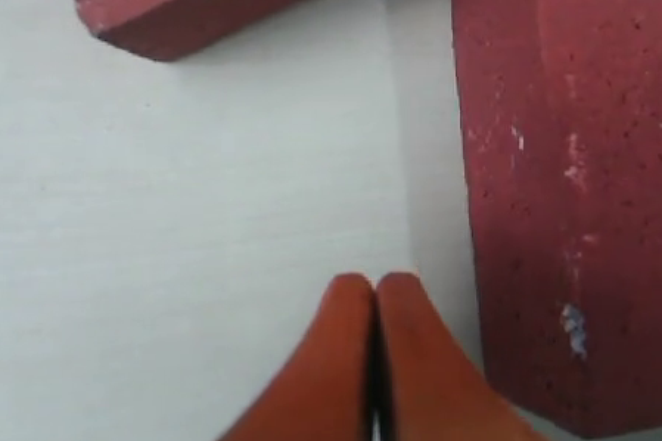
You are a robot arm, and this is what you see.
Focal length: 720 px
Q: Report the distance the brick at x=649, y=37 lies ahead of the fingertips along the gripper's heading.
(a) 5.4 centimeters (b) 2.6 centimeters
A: (a) 5.4 centimeters
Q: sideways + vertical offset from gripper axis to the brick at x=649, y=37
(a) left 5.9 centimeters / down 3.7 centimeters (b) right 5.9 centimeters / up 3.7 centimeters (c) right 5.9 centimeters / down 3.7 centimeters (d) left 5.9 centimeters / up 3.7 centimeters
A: (b) right 5.9 centimeters / up 3.7 centimeters
